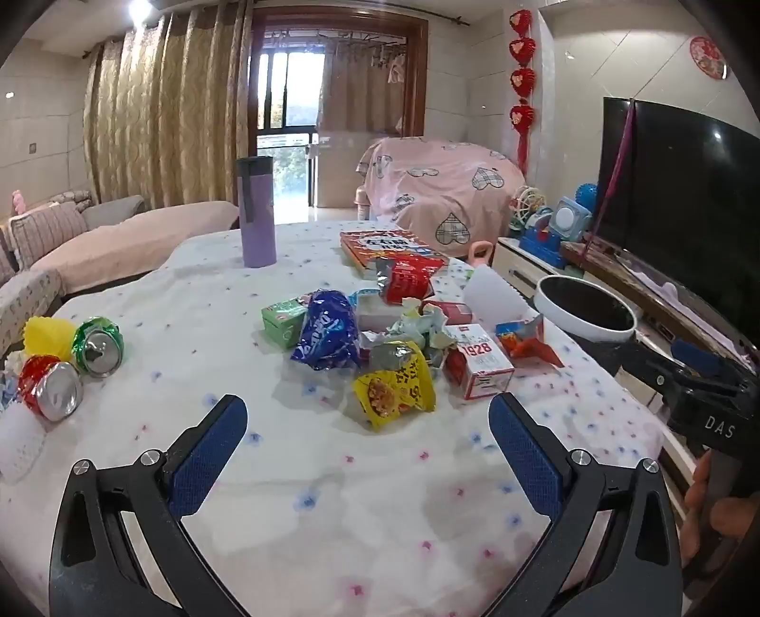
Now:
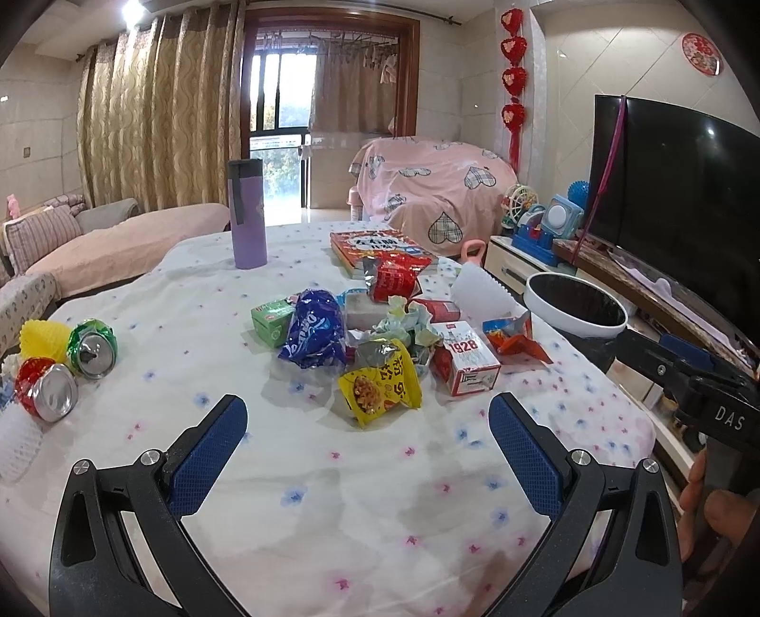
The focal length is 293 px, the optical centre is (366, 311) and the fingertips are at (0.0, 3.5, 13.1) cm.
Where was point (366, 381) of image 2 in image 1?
[381, 384]
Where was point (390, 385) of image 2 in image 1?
[406, 388]
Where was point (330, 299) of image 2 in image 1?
[344, 300]
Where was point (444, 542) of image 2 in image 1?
[457, 547]
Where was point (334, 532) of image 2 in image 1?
[347, 536]
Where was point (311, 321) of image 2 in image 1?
[325, 322]
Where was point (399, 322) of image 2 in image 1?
[414, 325]
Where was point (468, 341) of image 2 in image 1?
[481, 343]
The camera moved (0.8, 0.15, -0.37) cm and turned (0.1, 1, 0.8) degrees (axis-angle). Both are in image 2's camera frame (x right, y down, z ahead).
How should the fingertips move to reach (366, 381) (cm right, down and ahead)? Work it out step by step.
Same point in image 1: (381, 384)
Lens distortion: small
Corrected for the turn = (381, 384) rotated by (-0.1, -1, -0.8) degrees = (377, 384)
Disparity in x = 377 - 366 = 11 px
Pixels from centre = 377 - 366 = 11 px
Depth = (focal length · move right - pixels from centre · move ahead) / disparity = (293 · 0.8 - 11 · (-0.37)) / 11 = (234.4 - (-4.07)) / 11 = 238.47 / 11 = 21.7 cm
Right of the camera = (x - centre x) · depth / focal length = (366 - 366) · 21.7 / 293 = 0.0 cm
Down from the camera = (y - centre y) · depth / focal length = (381 - 311) · 21.7 / 293 = 5.2 cm
From the fingertips = (right, down, depth) - fingertips = (0.0, 5.2, 21.7) - (0.0, 3.5, 13.1) = (0.0, 1.7, 8.6) cm
If I closed now, would that point be between the fingertips? no
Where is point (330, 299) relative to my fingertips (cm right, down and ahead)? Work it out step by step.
Same point in image 1: (344, 300)
Lens distortion: small
Corrected for the turn = (344, 300) rotated by (-0.1, -1, -0.8) degrees = (339, 301)
Disparity in x = 339 - 330 = 9 px, too small to triangulate
Depth by eye ≈ 29.8 cm
Right of the camera = (x - centre x) · depth / focal length = (330 - 366) · 29.8 / 293 = -3.7 cm
Down from the camera = (y - centre y) · depth / focal length = (299 - 311) · 29.8 / 293 = -1.2 cm
From the fingertips = (right, down, depth) - fingertips = (-3.7, -1.2, 29.8) - (0.0, 3.5, 13.1) = (-3.7, -4.7, 16.7) cm
If I closed now, would that point be between the fingertips? no
